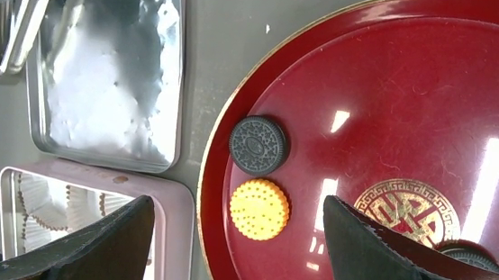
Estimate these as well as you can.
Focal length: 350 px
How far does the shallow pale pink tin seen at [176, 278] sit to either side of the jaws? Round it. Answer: Left 6 cm
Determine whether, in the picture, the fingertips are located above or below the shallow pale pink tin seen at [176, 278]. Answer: Above
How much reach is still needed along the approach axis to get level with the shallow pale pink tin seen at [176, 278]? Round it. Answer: Approximately 3 cm
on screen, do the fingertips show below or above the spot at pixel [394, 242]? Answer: Above
